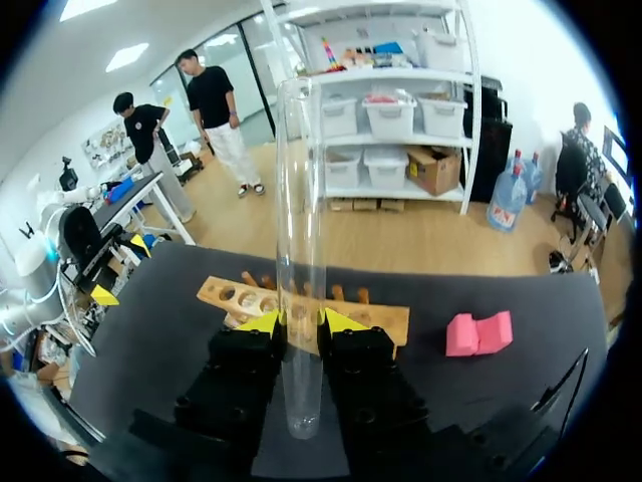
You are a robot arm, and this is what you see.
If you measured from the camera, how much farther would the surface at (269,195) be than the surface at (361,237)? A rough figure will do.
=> 0.7m
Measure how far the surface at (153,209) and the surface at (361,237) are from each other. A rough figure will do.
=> 3.3m
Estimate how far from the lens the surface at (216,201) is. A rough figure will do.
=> 2.3m
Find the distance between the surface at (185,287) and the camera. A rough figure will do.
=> 0.4m
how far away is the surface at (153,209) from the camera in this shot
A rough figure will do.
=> 2.9m
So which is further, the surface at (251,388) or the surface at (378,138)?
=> The surface at (378,138)
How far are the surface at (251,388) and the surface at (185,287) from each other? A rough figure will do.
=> 0.4m
